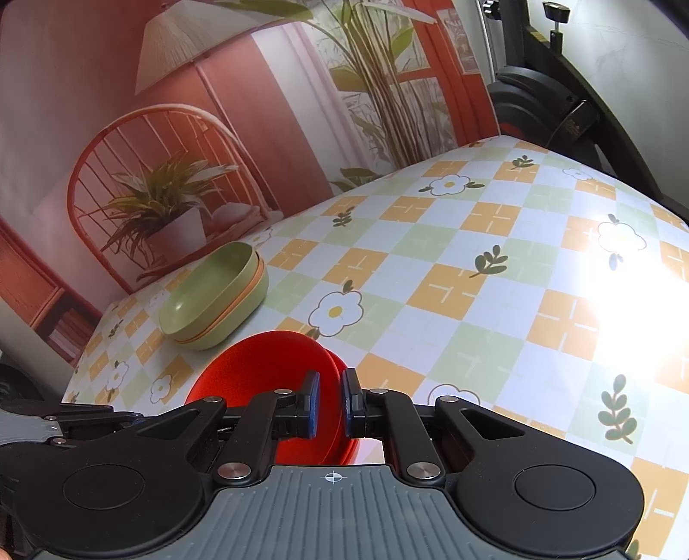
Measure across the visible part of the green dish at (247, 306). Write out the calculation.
Real size: about 11.6 cm
Edge pixels: (191, 349), (268, 283)
Size in the image = sqrt((268 - 191)^2 + (349 - 283)^2) = 101 px
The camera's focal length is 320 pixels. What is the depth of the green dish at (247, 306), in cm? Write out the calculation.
Distance = focal length * real size / size in the image = 320 * 11.6 / 101 = 36.8 cm
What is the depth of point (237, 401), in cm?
19.3
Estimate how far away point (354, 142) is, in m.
0.571
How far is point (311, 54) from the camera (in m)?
0.449
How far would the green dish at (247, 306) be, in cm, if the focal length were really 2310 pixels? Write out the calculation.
Distance = focal length * real size / size in the image = 2310 * 11.6 / 101 = 265.3 cm
